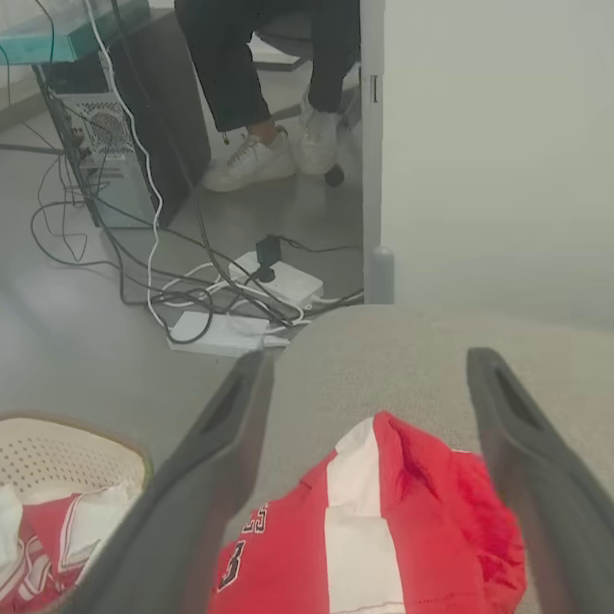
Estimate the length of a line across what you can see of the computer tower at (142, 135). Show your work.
Actual span ≈ 41.2 cm
Endpoints: (111, 58), (174, 214)
Span in pixels = √((174 - 111)² + (214 - 58)²) = 168 px
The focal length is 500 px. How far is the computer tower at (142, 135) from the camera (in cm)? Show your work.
Distance from the camera = focal length × actual span / span in pixels = 500 × 41.2 / 168 = 122.6 cm
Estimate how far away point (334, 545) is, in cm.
26.3
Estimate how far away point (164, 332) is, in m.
1.03
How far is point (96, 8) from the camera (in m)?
1.10
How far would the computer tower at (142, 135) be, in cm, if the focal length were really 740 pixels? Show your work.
Distance from the camera = focal length × actual span / span in pixels = 740 × 41.2 / 168 = 181.5 cm
